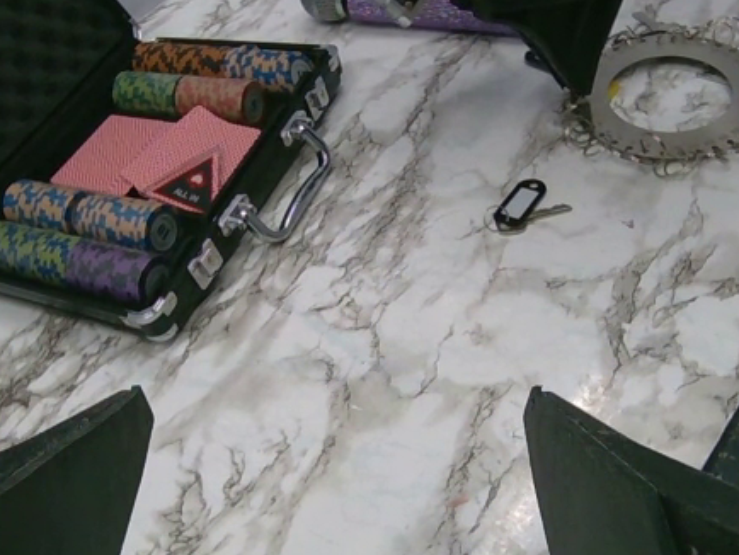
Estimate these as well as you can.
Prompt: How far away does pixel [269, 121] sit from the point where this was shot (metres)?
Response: 0.520 m

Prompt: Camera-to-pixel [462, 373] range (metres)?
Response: 0.393 m

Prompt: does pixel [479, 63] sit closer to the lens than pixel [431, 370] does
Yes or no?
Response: no

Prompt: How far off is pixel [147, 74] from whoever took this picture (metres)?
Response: 0.593 m

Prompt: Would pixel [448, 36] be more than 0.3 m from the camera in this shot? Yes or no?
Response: yes

